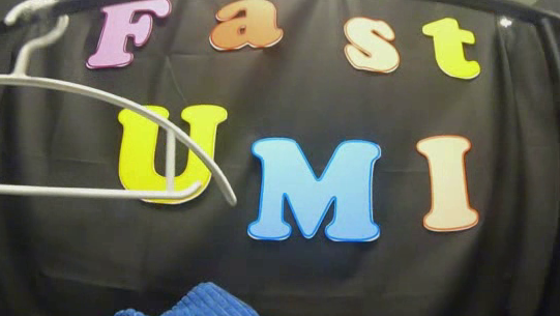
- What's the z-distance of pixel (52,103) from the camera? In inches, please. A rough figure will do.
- 33 inches from the camera.
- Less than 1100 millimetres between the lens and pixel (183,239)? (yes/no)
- Yes.
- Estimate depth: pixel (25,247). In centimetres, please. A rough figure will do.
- I'd estimate 67 centimetres.
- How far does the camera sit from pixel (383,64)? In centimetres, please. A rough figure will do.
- 90 centimetres.
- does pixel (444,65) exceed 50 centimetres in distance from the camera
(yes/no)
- Yes.
